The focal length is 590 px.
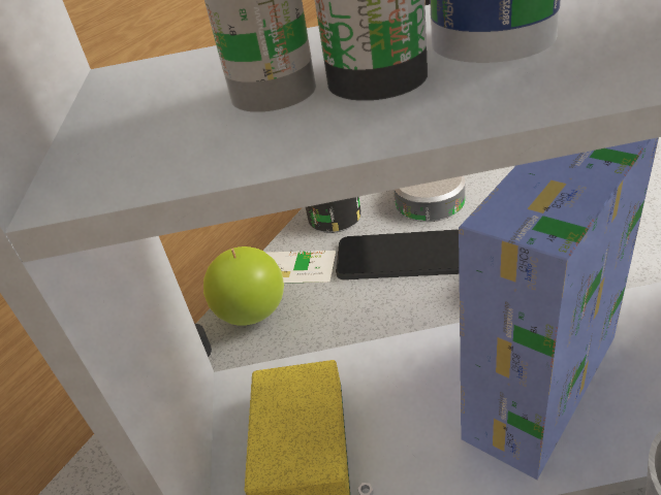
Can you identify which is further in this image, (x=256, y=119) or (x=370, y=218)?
(x=370, y=218)

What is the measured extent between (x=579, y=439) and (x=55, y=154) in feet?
1.309

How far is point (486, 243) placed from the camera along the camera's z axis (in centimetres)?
31.9

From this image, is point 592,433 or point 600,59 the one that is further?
point 592,433

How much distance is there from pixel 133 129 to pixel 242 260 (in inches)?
11.56

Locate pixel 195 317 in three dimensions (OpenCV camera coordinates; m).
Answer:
(-0.245, 0.127, 1.072)

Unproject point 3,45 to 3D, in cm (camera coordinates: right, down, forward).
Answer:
(-14.1, -8.7, 25.5)

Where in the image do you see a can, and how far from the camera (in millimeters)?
(431, 199), 674 millimeters

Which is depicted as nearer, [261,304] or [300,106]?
[300,106]

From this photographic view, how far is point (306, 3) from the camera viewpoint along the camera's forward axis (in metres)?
1.176

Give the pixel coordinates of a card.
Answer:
(305, 265)

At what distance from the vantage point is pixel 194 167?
245mm

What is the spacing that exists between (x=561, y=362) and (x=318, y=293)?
31.0 centimetres

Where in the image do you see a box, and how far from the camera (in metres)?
(544,294), 0.314 metres

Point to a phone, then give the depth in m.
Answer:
(398, 255), 0.644 m

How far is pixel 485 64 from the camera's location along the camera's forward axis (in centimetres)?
28.5

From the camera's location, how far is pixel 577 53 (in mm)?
280

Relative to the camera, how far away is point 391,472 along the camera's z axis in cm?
43.8

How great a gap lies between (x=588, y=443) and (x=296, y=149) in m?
0.334

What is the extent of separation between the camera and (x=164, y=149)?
263 mm

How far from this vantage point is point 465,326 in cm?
37.0
